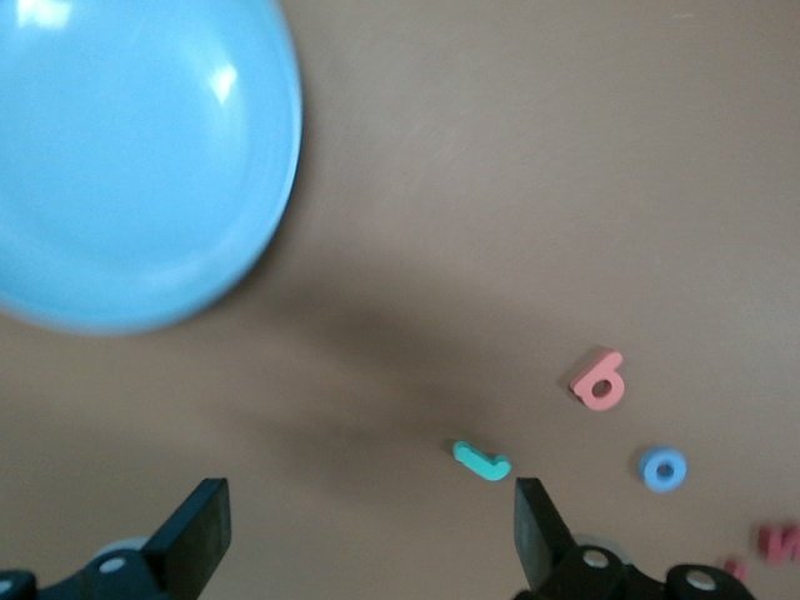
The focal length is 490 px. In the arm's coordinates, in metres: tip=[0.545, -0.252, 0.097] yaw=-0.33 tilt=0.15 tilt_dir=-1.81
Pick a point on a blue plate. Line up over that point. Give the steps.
Blue plate: at (151, 113)
Spot straight below the gripper: (382, 372)
Gap right in the picture ≈ -0.106 m
Gap up in the picture ≈ 0.137 m
Picture right, in the arm's axes = (cos(yaw), sin(yaw)) = (cos(-0.33), sin(-0.33)) = (0.946, -0.324)
Picture up, in the arm's axes = (-sin(yaw), cos(yaw)) = (0.324, 0.946)
Move = gap right × picture right + gap up × picture up = -0.106 × (0.946, -0.324) + 0.137 × (0.324, 0.946) = (-0.056, 0.164) m
Goal = tip + move = (0.545, -0.252) + (-0.056, 0.164) = (0.489, -0.088) m
Distance to move = √((-0.056)² + 0.164²) = 0.173 m
Lined up before the move (within 0.02 m)? 0.173 ≥ 0.02, so no
